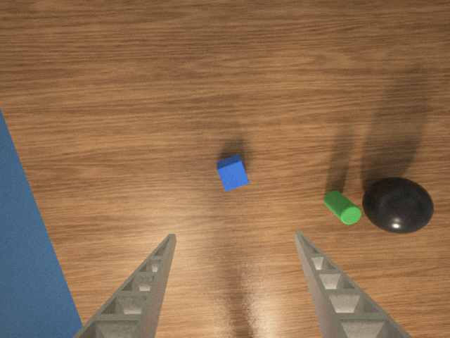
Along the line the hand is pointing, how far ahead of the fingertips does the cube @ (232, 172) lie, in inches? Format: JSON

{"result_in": 4.6}

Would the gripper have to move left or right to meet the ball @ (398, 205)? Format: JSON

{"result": "right"}

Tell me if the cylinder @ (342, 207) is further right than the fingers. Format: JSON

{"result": true}

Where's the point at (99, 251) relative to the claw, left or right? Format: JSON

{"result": "left"}

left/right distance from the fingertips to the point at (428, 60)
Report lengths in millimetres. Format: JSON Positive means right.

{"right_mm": 216}

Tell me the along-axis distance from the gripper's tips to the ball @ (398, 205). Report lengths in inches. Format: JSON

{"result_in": 3.7}

